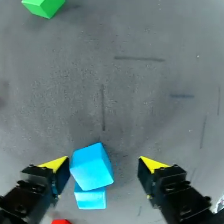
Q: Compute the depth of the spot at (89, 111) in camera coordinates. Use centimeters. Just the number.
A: 11.2
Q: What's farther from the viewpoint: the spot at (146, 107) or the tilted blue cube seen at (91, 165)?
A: spot at (146, 107)
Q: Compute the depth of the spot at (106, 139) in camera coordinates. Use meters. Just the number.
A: 0.118
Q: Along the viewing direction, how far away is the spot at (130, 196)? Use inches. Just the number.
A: 5.3
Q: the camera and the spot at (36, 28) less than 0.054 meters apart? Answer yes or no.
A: No
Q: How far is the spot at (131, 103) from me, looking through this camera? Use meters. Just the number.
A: 0.114
